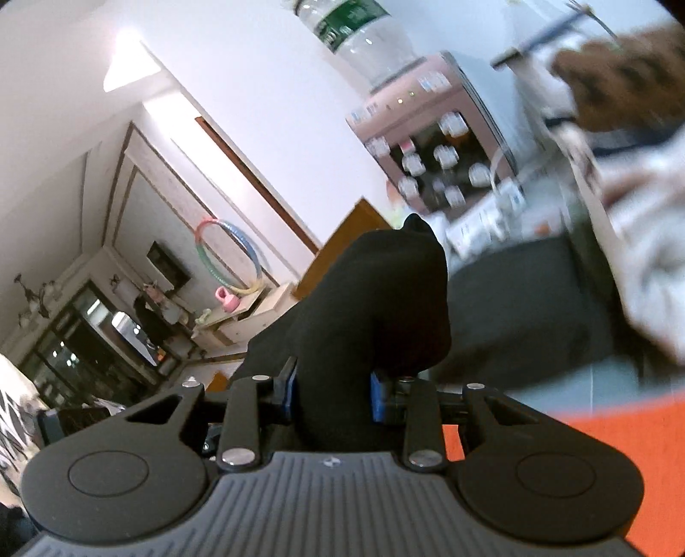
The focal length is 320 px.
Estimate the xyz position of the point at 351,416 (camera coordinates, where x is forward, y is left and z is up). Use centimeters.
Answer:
(9.2, -0.5, -3.9)

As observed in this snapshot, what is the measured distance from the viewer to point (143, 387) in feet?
12.51

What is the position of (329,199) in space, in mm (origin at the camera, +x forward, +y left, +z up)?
(1093, 18, 313)

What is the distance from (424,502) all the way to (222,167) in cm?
299.9

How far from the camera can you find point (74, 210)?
9.484ft

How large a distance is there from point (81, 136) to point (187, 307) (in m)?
2.77

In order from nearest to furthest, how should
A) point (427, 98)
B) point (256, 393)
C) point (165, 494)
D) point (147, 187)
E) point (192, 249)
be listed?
point (165, 494) → point (256, 393) → point (427, 98) → point (147, 187) → point (192, 249)

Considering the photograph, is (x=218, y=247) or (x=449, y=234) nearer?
(x=449, y=234)

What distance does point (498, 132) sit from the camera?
0.58 m

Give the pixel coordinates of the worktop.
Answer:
(600, 433)

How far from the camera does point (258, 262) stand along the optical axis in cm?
286.9

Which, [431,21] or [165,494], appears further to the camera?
[431,21]

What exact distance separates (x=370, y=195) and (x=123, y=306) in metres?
4.68

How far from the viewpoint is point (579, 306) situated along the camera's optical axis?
257mm

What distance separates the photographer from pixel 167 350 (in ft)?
13.77

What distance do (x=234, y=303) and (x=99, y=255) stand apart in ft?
9.92

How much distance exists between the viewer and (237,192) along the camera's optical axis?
2.67 m

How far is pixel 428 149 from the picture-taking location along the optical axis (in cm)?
61.9
